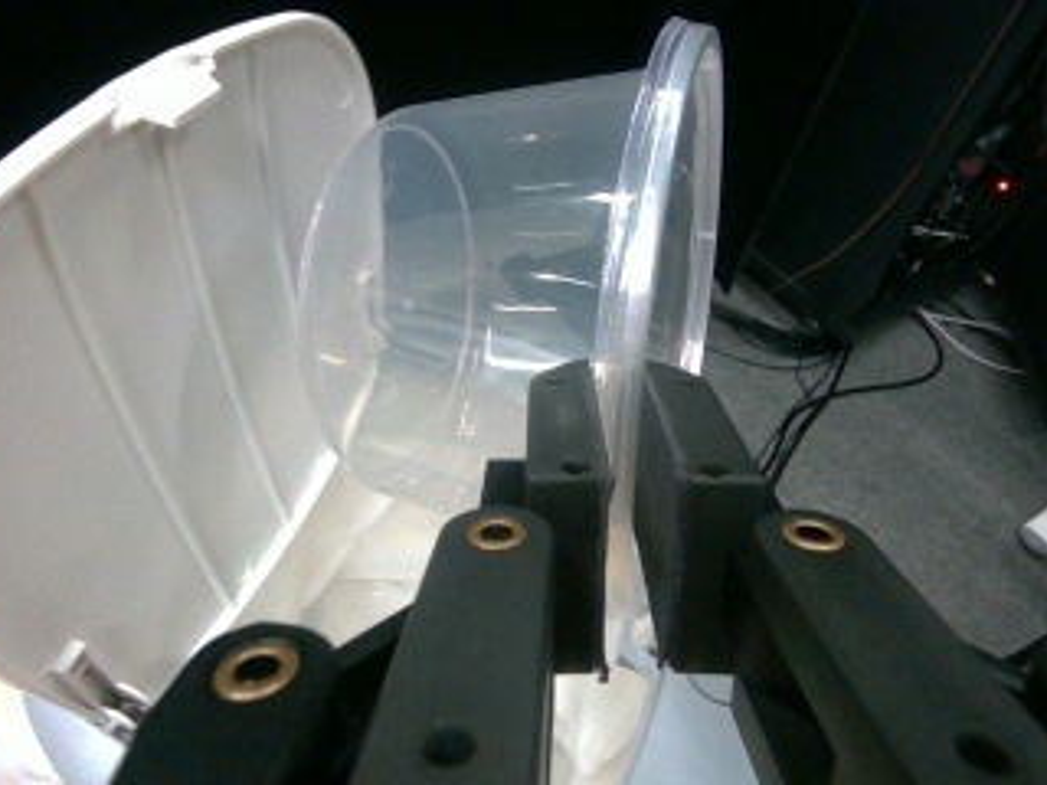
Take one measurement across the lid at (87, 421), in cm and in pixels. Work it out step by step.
Real size ≈ 12.9 cm
Opposite edges: (53, 699), (130, 72)
Apparent size = √((130 − 53)² + (699 − 72)²) = 632 px
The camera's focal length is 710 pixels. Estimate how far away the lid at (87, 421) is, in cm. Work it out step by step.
Distance from the camera = focal length × real size ÷ apparent size = 710 × 12.9 ÷ 632 = 14.5 cm
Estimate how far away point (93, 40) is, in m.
0.73
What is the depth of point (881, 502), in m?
1.37
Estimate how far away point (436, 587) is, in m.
0.06
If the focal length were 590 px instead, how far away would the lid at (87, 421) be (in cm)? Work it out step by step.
Distance from the camera = focal length × real size ÷ apparent size = 590 × 12.9 ÷ 632 = 12.0 cm
